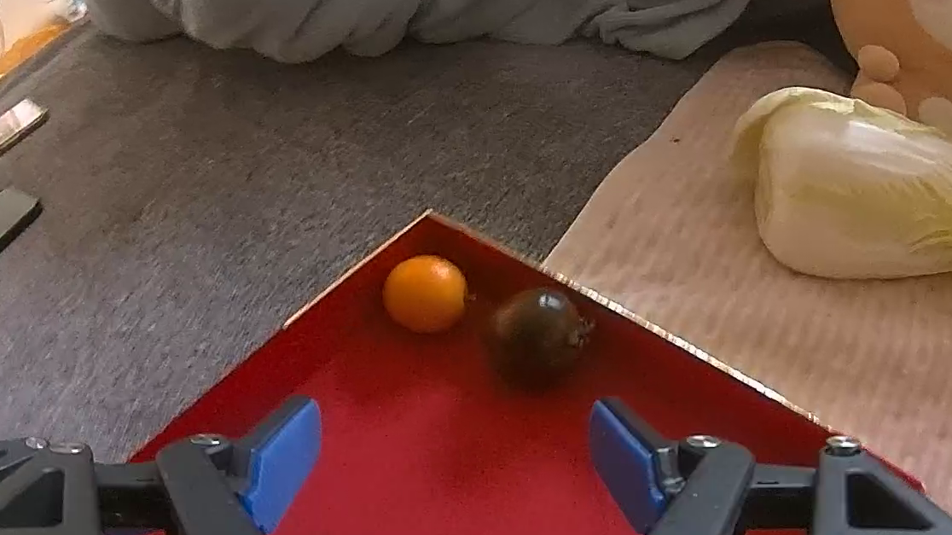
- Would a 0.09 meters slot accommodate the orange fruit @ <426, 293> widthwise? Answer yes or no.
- yes
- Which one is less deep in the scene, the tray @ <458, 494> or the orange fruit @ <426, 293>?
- the tray
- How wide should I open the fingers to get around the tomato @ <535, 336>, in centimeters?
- approximately 3.5 centimeters
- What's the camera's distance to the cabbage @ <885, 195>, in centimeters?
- approximately 23.3 centimeters
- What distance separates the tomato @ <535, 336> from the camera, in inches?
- approximately 9.4 inches
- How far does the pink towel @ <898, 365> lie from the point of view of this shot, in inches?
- approximately 8.8 inches
